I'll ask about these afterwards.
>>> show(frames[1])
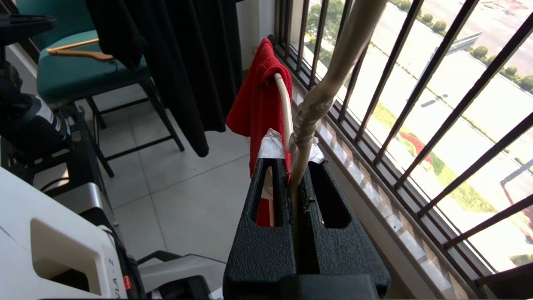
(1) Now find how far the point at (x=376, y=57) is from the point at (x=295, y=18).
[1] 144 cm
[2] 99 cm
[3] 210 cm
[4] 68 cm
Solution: 4
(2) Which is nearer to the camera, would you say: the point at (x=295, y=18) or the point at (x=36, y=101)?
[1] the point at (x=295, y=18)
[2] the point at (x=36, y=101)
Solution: 2
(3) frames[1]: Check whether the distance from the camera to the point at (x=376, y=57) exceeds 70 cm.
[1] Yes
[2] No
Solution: 1
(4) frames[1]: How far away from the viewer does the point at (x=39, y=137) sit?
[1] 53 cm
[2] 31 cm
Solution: 1
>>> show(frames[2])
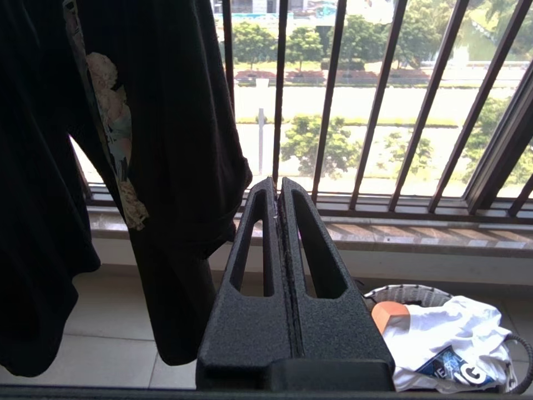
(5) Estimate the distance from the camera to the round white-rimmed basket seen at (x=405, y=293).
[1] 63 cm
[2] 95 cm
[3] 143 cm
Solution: 2
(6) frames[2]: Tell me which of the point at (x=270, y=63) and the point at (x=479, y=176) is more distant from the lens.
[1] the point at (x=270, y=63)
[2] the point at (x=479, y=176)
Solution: 2
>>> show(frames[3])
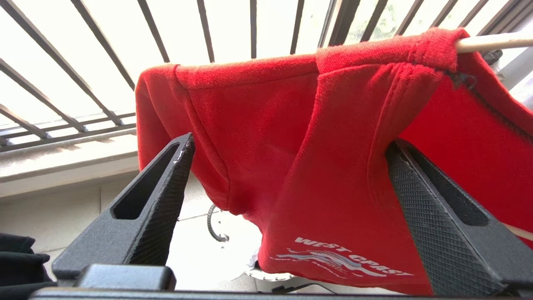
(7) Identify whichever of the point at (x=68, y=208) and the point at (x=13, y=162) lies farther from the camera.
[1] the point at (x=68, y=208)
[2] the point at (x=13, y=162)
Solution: 1
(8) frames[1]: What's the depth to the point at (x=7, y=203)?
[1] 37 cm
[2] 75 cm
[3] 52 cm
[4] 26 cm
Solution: 4
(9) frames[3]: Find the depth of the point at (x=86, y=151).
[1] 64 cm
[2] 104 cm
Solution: 2
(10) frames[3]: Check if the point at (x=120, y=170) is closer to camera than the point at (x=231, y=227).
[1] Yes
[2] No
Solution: 2
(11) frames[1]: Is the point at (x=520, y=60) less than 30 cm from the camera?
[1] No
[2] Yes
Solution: 1
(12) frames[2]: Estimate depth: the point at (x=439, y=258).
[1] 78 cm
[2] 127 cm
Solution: 2
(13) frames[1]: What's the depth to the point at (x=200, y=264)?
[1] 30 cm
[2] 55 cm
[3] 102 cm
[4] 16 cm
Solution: 3
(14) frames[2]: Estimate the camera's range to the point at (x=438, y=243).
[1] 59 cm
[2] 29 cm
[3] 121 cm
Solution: 3
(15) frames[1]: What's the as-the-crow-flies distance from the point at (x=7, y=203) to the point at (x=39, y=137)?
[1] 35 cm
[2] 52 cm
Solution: 1
